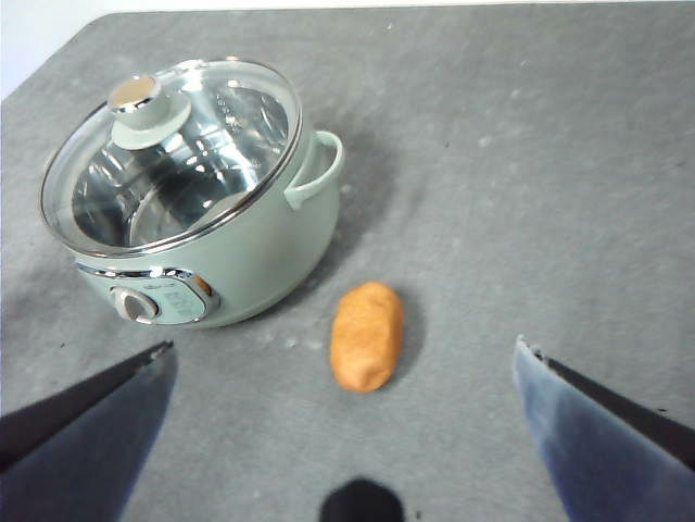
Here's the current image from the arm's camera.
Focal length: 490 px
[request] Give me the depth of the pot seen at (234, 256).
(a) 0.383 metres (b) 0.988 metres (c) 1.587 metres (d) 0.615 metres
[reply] a
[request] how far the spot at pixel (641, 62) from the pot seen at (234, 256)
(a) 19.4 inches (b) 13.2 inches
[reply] a
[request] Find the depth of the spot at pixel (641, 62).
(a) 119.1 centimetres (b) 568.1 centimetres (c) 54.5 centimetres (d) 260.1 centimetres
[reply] c
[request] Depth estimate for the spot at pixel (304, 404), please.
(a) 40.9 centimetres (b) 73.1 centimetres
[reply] a
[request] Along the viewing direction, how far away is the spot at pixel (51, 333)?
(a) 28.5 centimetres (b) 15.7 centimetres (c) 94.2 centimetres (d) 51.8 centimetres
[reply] d
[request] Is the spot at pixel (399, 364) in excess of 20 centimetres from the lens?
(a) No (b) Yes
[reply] b
